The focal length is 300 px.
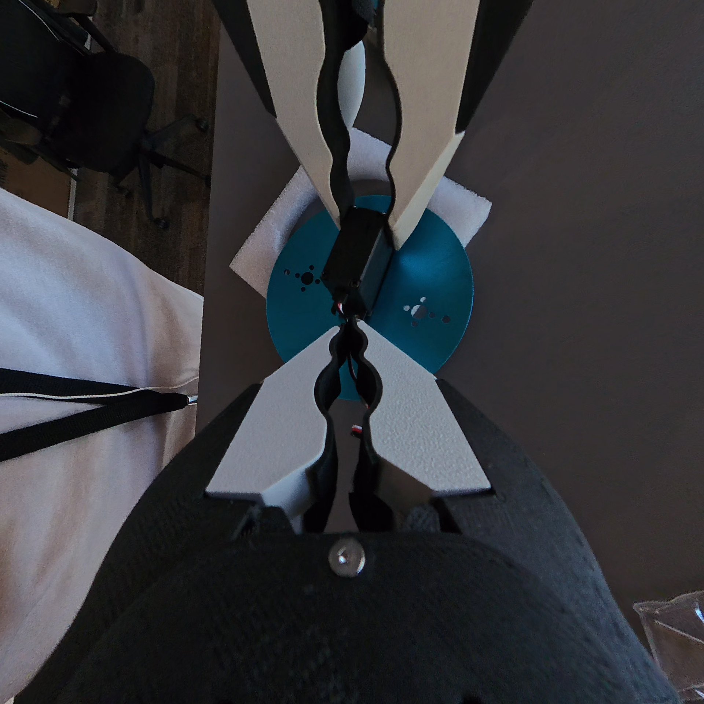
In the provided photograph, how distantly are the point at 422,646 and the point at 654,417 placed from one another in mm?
170

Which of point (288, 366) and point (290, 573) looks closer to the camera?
point (290, 573)

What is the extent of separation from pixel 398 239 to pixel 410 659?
0.473 ft

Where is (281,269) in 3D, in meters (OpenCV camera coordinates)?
(-0.044, -0.052, 0.185)

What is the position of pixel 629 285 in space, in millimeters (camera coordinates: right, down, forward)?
(141, -34, 150)

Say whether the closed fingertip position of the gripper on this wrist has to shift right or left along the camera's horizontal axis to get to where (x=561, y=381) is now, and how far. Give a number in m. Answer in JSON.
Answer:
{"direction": "right", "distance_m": 0.110}

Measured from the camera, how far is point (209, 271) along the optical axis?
0.215 m

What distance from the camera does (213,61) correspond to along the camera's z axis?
1.790 meters

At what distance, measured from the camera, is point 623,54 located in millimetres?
162

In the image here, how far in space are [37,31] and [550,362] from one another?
2217 mm

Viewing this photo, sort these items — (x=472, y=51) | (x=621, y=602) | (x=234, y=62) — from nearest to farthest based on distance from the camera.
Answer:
(x=472, y=51)
(x=621, y=602)
(x=234, y=62)

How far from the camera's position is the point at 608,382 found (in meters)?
0.148

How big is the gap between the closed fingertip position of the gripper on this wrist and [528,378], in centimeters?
9.9

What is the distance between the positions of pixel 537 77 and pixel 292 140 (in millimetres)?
161

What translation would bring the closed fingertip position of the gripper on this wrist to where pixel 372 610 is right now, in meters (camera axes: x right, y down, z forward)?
(0.005, 0.052, -0.109)

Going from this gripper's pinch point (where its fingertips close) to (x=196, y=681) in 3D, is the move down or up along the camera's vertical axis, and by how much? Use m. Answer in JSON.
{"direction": "down", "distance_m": 0.056}

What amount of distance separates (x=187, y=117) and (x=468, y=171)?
2236 millimetres

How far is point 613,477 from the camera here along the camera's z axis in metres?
0.144

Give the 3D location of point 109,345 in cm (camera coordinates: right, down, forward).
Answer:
(-18.1, -0.5, 22.0)

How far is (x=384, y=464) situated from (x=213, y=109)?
2.385m

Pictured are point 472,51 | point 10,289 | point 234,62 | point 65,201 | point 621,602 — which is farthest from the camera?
point 65,201

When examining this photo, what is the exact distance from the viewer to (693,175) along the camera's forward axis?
0.487ft

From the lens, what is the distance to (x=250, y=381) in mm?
197

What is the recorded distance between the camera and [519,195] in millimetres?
168

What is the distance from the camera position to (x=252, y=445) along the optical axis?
75 mm

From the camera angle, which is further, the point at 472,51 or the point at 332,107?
the point at 332,107

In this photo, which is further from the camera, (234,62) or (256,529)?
(234,62)
